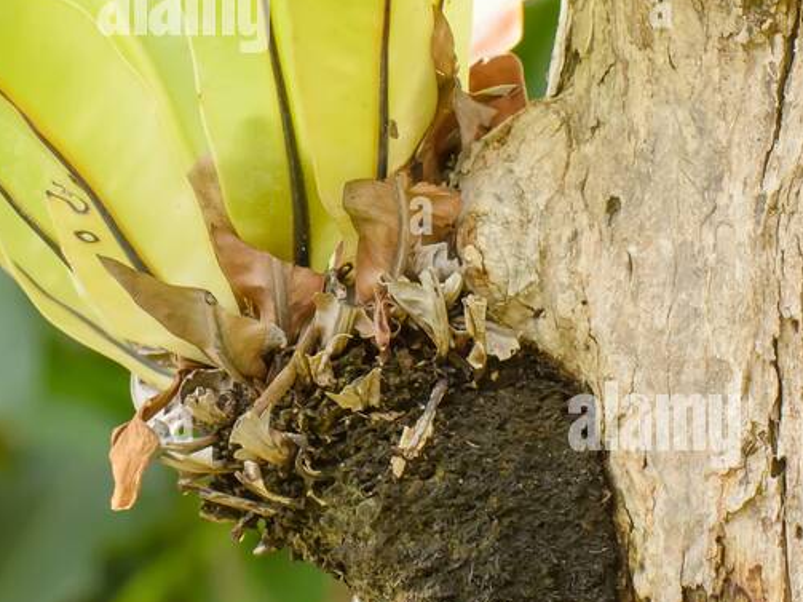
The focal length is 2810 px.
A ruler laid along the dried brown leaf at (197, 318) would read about 6.8 centimetres.
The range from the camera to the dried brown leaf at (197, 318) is 100.9 centimetres.
